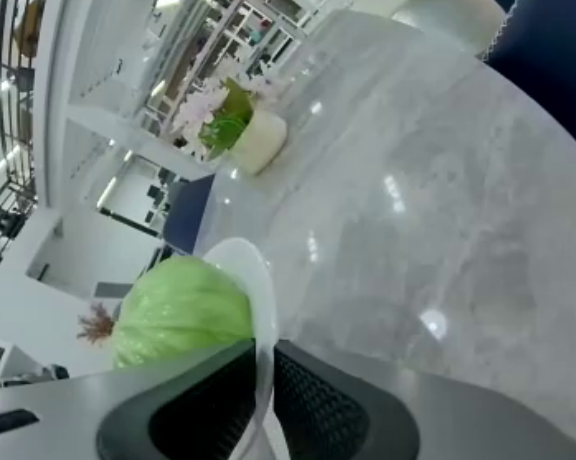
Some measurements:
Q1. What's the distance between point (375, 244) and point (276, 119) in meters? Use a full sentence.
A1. A straight line from point (375, 244) to point (276, 119) would be 0.332 meters long.

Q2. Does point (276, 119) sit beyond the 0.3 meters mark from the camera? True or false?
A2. True.

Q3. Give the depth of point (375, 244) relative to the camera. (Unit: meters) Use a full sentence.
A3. From where the picture was taken, point (375, 244) is about 0.200 meters away.

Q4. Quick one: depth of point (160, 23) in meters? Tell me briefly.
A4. Judging by eye, point (160, 23) is 2.998 meters from the camera.

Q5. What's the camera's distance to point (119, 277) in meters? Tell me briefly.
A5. Point (119, 277) sits 4.739 meters from the camera.

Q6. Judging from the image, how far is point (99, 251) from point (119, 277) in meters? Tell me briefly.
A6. The estimated distance from point (119, 277) to point (99, 251) is 0.766 meters.

